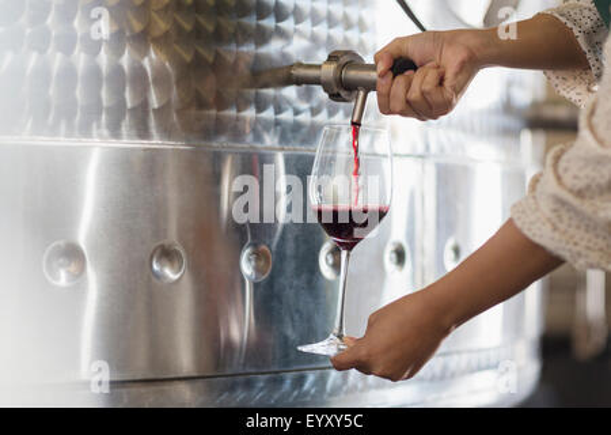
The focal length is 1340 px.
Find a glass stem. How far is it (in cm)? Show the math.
Position in the image: (342, 295)
Opposite edges: (338, 337), (345, 249)
Apparent size = √((345 - 338)² + (337 - 249)²) = 88 px
True size ≈ 8.5 cm
Distance = focal length · true size / apparent size = 1340 · 8.5 / 88 = 129.4 cm
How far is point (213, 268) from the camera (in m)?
1.321
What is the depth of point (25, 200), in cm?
123.5
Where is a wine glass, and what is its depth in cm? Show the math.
Position in the image: (349, 201)
Opposite edges: (330, 354), (357, 125)
Apparent size = √((357 - 330)² + (354 - 125)²) = 231 px
True size ≈ 22.0 cm
Distance = focal length · true size / apparent size = 1340 · 22.0 / 231 = 127.6 cm
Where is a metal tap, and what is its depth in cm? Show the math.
Position in the image: (334, 78)
Opposite edges: (251, 78), (414, 70)
Apparent size = √((414 - 251)² + (78 - 70)²) = 163 px
True size ≈ 16.4 cm
Distance = focal length · true size / apparent size = 1340 · 16.4 / 163 = 134.8 cm
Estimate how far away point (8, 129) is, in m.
1.232
